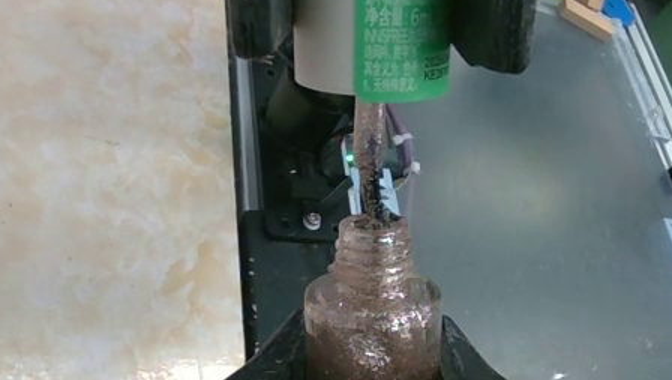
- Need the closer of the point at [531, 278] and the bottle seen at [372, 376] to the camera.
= bottle seen at [372, 376]
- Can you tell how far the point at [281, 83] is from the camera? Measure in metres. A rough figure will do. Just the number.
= 0.48
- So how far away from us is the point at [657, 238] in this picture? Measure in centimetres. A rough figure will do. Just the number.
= 67
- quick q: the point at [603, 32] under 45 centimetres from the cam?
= no
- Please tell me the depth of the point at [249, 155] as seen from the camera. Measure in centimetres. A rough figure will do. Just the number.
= 50
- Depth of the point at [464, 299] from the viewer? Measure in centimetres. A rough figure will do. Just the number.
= 51
